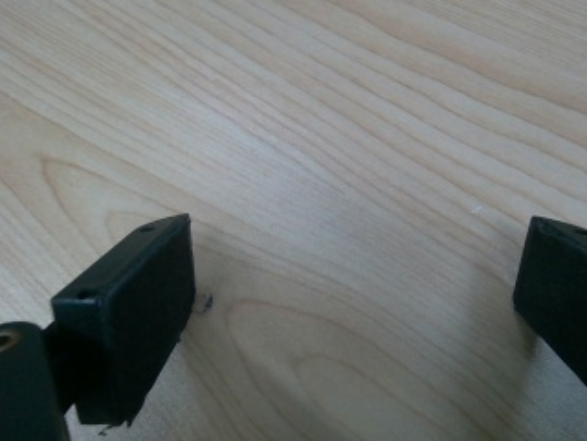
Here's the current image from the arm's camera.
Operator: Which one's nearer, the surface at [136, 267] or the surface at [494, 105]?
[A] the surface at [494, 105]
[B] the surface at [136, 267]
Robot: B
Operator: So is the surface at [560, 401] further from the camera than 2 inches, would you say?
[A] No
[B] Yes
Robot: B
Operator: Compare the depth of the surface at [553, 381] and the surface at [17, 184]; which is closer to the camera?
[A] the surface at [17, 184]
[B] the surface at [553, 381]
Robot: B
